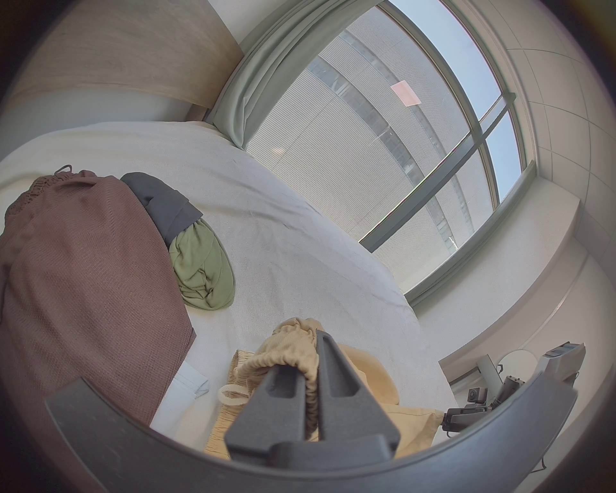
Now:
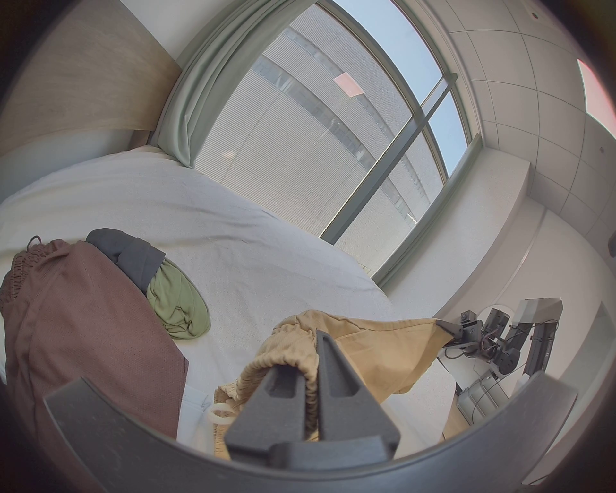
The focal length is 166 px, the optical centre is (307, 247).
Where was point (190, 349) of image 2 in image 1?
[202, 321]
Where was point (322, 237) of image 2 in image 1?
[362, 243]
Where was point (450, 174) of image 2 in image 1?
[502, 200]
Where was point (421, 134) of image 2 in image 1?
[477, 152]
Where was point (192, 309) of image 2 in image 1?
[216, 276]
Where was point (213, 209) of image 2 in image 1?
[259, 189]
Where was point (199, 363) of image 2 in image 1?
[208, 340]
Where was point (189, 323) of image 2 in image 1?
[209, 290]
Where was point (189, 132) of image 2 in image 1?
[245, 114]
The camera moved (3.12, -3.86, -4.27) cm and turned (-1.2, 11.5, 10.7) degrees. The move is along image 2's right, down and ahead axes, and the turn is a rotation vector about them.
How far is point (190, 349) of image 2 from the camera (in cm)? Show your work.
Match in image 1: (202, 321)
Lens distortion: too large to triangulate
Depth by eye ≈ 20.1 cm
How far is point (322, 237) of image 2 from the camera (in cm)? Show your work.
Match in image 1: (362, 243)
Lens distortion: small
Without the rotation = (362, 243) rotated by (1.2, -11.5, -10.7) degrees = (325, 233)
Disparity in y = 233 − 237 = -4 px, too small to triangulate
Depth by eye ≈ 165.4 cm
